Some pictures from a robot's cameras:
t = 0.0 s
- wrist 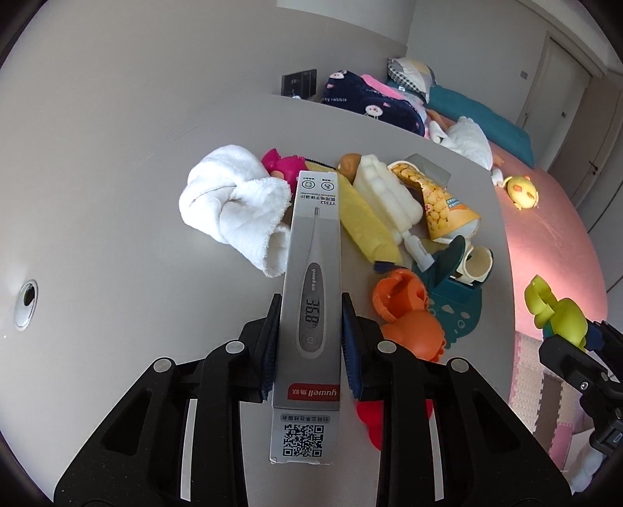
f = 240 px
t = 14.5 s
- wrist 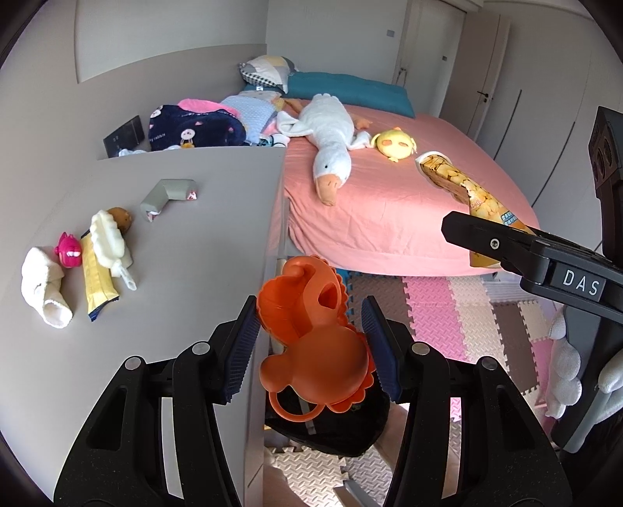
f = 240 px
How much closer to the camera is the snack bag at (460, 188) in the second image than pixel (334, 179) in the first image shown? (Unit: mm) 40 millimetres
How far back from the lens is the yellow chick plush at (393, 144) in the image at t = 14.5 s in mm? About 1011 millimetres
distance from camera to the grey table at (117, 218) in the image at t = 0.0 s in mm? About 195 millimetres
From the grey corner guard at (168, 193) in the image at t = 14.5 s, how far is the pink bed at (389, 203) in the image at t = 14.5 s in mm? About 764 millimetres
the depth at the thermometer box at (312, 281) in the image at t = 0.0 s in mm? About 109 millimetres
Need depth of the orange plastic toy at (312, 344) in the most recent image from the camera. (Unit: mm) About 91 millimetres
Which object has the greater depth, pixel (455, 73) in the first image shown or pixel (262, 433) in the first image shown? Pixel (455, 73) in the first image shown
